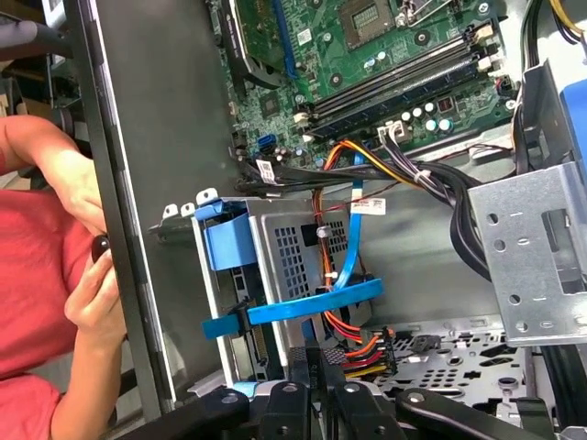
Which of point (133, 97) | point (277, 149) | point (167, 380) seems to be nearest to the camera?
point (167, 380)

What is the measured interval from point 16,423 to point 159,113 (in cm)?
57.2

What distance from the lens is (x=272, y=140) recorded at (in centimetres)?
35.1

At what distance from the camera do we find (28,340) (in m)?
0.618

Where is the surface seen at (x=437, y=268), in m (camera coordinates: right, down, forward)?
(0.122, 0.037, 0.301)

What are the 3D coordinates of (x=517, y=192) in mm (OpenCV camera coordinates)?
(81, -11, 129)

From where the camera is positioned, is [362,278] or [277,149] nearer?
[362,278]

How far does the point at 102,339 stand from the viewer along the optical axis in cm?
51.2

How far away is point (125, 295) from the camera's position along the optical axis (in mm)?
238

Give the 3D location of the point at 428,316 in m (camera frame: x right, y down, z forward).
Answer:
(0.117, 0.079, 0.308)

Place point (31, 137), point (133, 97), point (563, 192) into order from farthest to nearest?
point (31, 137) > point (133, 97) > point (563, 192)

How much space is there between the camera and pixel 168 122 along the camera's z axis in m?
0.296

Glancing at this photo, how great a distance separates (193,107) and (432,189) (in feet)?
0.737

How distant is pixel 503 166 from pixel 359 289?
174 mm

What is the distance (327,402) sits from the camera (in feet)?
0.393

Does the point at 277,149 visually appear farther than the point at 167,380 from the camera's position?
Yes

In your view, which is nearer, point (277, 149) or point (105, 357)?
point (277, 149)

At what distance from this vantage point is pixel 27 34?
0.481 metres

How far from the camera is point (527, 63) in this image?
24.3cm

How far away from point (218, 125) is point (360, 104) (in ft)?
0.464

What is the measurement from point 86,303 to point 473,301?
1.449ft

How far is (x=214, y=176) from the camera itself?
334 mm

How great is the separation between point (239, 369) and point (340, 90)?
9.17 inches
